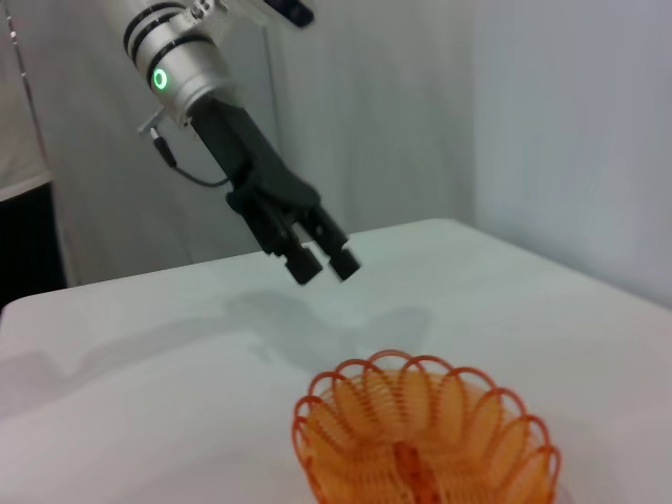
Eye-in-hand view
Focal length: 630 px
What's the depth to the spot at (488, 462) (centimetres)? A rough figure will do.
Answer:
38 centimetres
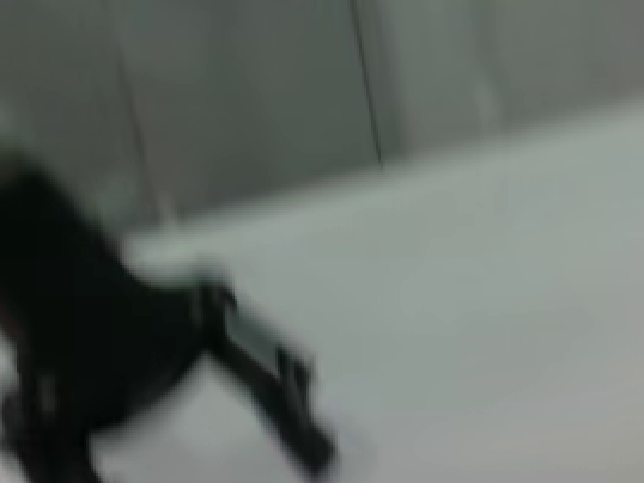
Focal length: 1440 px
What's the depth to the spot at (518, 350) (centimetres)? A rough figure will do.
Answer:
63 centimetres
